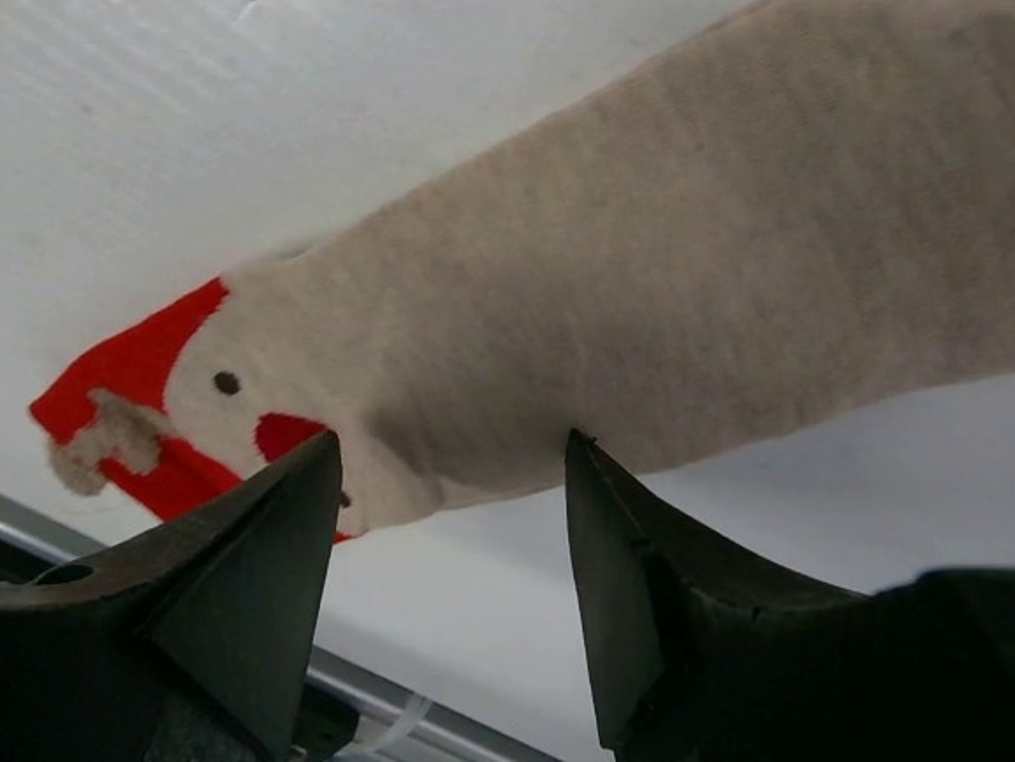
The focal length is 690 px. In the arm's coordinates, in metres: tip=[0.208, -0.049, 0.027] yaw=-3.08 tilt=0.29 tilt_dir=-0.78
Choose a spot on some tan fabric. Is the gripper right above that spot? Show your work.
Tan fabric: pixel (755, 243)
Spot straight below the gripper: (456, 431)
Error right in the picture ≈ 0.054 m
Error up in the picture ≈ 0.047 m
Picture right, in the arm's axes = (cos(yaw), sin(yaw)) = (cos(-3.08), sin(-3.08)) = (-0.998, -0.062)
Picture up, in the arm's axes = (-sin(yaw), cos(yaw)) = (0.062, -0.998)
Move = error right * picture right + error up * picture up = 0.054 * (-0.998, -0.062) + 0.047 * (0.062, -0.998) = (-0.051, -0.050) m
Goal = tip + move = (0.208, -0.049) + (-0.051, -0.050) = (0.157, -0.099) m
Distance to move = sqrt((-0.051)^2 + (-0.050)^2) = 0.071 m
Lined up (within 0.02 m)? 0.071 >= 0.02, so no
